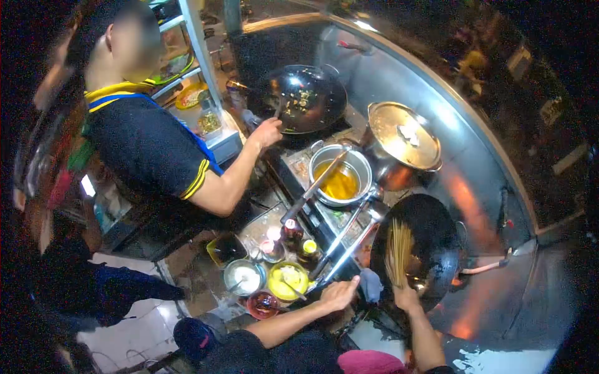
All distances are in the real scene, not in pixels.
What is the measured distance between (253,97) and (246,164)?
93.0 cm

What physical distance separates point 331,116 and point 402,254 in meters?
0.711

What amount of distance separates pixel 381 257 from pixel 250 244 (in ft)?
1.627

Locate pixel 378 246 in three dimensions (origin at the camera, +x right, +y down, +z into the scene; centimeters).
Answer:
(27.1, 19.9, 67.5)

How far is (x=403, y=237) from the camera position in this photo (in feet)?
2.183

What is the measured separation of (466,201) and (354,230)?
1.941 ft

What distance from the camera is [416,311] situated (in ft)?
1.277

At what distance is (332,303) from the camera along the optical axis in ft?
1.394

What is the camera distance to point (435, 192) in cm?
74.6

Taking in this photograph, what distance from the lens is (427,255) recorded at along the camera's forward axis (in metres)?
0.667

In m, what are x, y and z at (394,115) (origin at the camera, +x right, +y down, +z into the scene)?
(0.340, -0.307, 0.645)

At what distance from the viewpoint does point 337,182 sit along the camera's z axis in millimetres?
773

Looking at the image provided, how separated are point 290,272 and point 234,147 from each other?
2.082ft

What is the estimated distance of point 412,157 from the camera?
24.02 inches

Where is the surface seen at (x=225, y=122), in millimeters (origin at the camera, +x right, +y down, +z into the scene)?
(-389, -344, 819)

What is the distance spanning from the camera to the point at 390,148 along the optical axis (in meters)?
0.604

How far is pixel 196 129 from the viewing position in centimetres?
75.8

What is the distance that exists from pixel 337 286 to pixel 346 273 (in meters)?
0.198
